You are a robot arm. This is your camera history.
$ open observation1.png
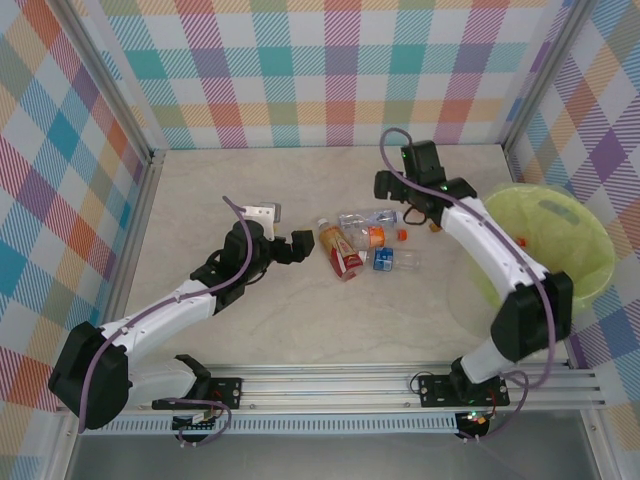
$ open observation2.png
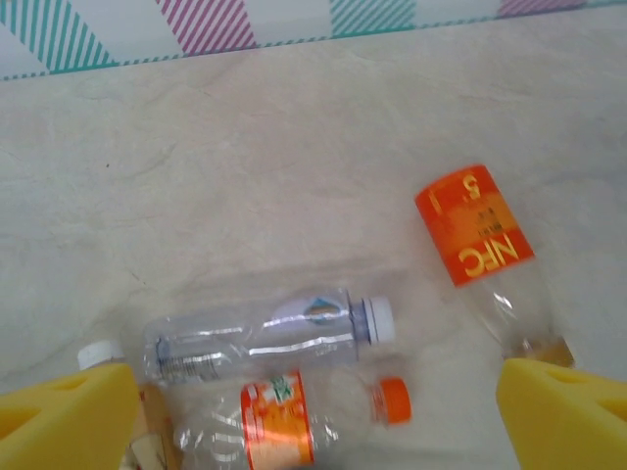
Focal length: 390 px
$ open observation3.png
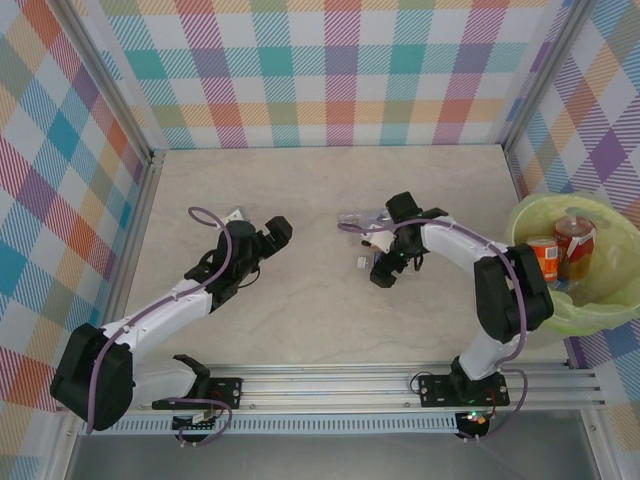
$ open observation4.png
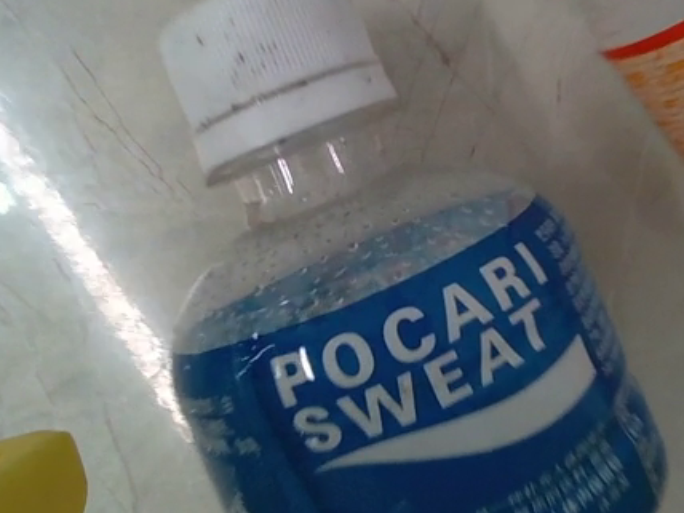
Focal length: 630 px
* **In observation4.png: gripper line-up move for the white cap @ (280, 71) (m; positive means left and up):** (0.015, 0.054)
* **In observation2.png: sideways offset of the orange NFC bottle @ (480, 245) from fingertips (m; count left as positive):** -0.115
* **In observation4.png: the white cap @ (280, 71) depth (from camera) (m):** 0.081
